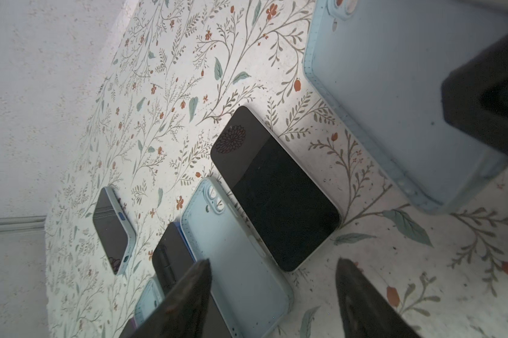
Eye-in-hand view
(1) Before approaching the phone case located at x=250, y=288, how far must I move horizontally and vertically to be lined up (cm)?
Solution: left by 1.9; down by 10.4
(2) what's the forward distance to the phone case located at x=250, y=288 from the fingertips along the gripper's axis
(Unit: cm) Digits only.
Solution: 5.8
